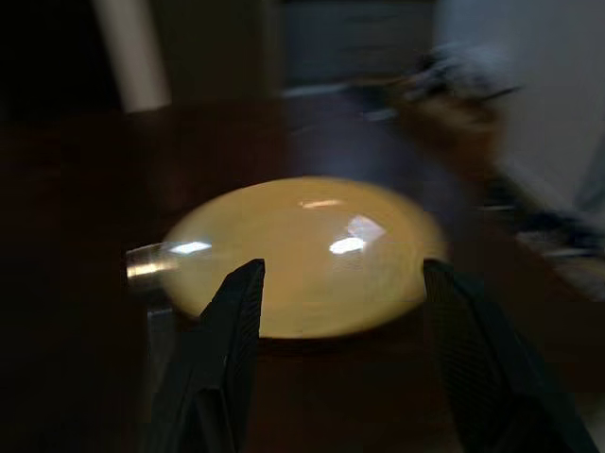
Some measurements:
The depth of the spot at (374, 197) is 0.341 meters.
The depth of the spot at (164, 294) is 0.249 meters.
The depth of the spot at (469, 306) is 0.081 meters.
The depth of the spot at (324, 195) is 0.357 meters.
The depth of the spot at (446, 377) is 0.090 meters.
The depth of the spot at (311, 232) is 0.320 meters.
